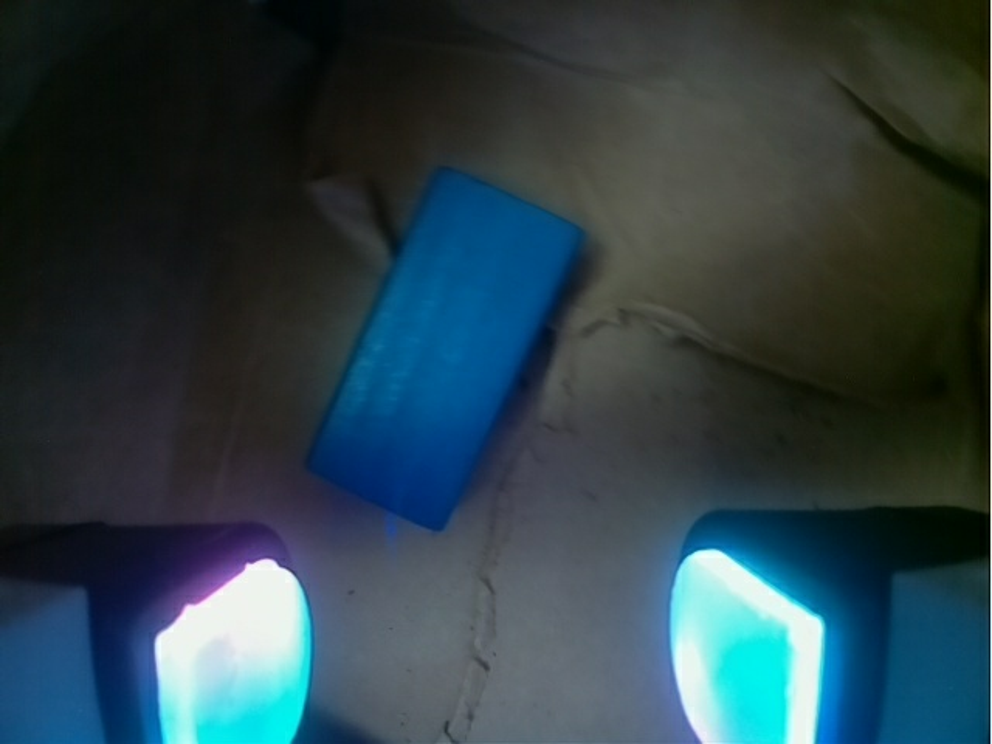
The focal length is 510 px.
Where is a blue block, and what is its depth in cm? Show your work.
Pixel: (487, 259)
Edges: (373, 501), (514, 197)
Size in pixels = sqrt((514 - 373)**2 + (501 - 197)**2) = 335 px
True size ~ 6.4 cm
Depth = focal length * true size / size in pixels = 510 * 6.4 / 335 = 9.7 cm
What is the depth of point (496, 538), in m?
0.114
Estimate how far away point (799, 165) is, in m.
0.110
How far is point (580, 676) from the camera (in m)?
0.111
